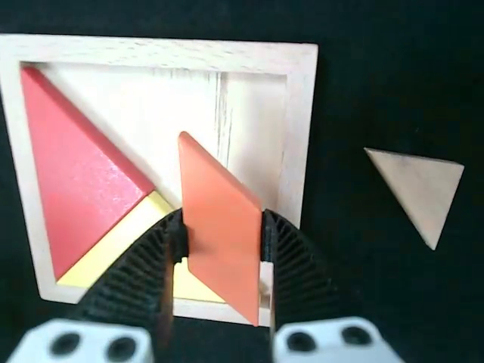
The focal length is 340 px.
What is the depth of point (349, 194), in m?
0.138
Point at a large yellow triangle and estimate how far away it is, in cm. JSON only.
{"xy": [113, 243], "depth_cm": 15.7}
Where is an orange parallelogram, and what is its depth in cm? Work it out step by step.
Position in the image: (218, 203)
Edge pixels: (187, 230), (261, 226)
Span in pixels = √((261 - 187)² + (230 - 226)²) = 74 px
Actual span ≈ 2.6 cm
Distance = focal length × actual span / span in pixels = 340 × 2.6 / 74 = 11.9 cm
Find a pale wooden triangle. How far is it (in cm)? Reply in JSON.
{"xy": [420, 189], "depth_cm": 12.9}
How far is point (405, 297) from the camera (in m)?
0.151
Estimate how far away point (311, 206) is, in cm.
14.2
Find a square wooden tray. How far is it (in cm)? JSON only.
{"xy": [301, 122], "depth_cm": 12.9}
